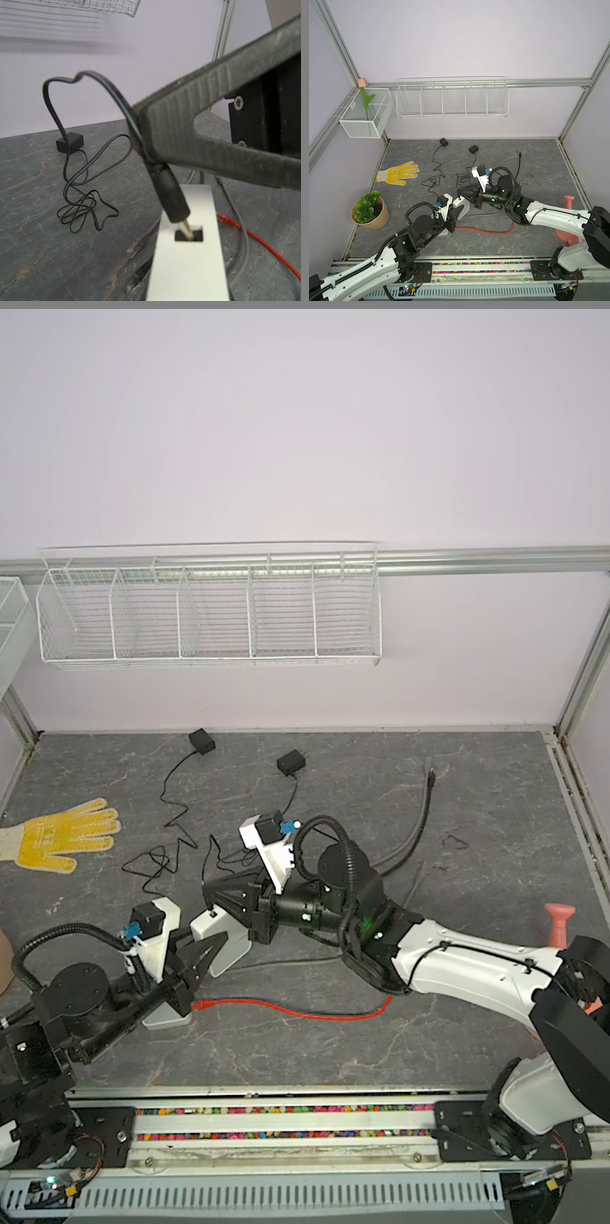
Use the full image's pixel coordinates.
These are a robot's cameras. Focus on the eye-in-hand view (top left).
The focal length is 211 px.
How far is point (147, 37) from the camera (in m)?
0.630
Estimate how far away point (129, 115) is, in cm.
6.5
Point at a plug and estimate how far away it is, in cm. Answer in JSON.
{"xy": [171, 197], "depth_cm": 7.1}
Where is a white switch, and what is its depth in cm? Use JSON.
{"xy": [186, 281], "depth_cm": 6.1}
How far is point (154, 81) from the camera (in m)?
0.715
